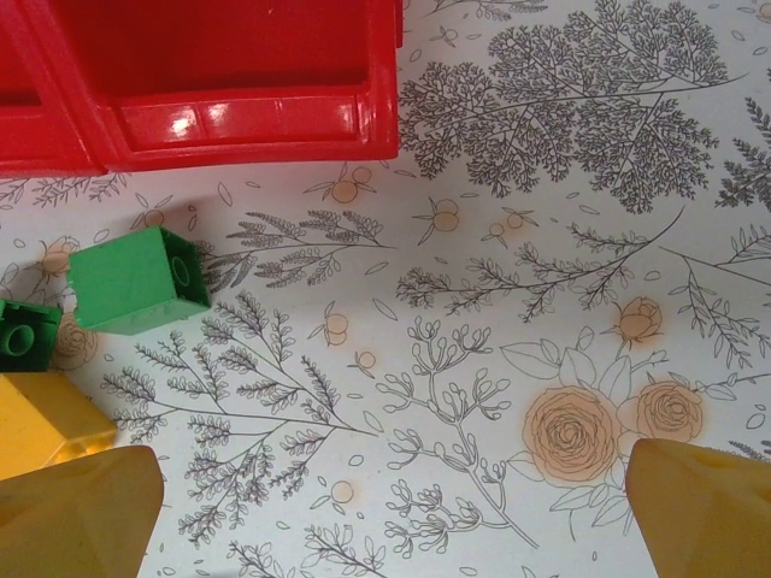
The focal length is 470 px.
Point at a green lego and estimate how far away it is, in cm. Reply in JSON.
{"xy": [135, 279], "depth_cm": 18.0}
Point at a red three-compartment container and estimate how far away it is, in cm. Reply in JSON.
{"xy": [241, 125], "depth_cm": 18.0}
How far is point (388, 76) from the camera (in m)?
0.166
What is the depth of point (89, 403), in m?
0.202
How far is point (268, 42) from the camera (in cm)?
22.5
